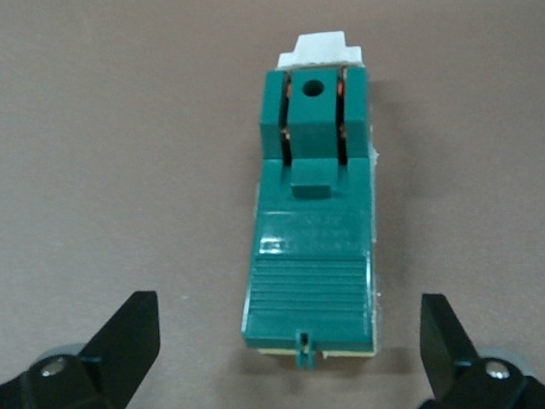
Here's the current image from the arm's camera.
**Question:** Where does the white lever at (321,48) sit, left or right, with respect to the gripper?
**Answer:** Right.

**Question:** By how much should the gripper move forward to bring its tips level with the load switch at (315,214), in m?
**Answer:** 0.007 m.

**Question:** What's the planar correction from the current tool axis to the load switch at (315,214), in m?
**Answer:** Right by 0.009 m, up by 0.037 m.

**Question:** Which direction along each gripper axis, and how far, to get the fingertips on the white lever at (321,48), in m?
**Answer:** Right by 0.012 m, up by 0.102 m, forward by 0.052 m.

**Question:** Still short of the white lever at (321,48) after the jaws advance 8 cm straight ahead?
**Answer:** No.

